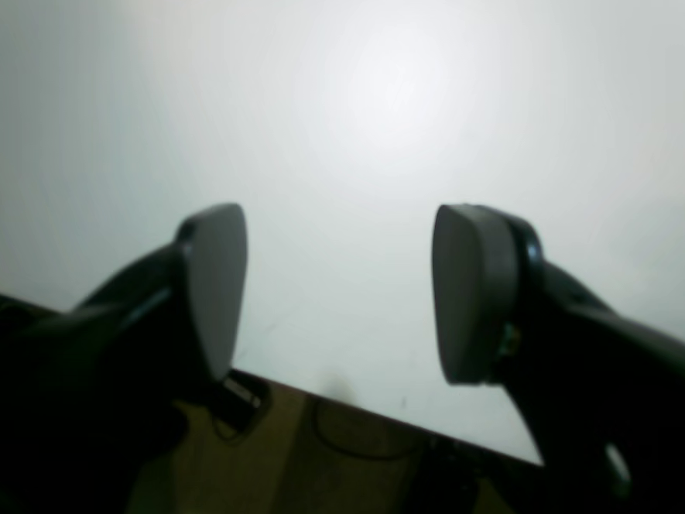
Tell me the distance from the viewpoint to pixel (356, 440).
Approximately 37.9 inches.
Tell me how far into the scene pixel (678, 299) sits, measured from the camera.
Approximately 8.6 inches.
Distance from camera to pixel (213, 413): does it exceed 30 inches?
Yes.
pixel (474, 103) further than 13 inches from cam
No.
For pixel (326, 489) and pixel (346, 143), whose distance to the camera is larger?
Pixel (326, 489).
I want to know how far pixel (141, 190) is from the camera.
Approximately 9.1 inches.
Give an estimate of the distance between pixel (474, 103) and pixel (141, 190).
Approximately 7.5 inches.
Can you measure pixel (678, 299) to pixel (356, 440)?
Approximately 33.8 inches.
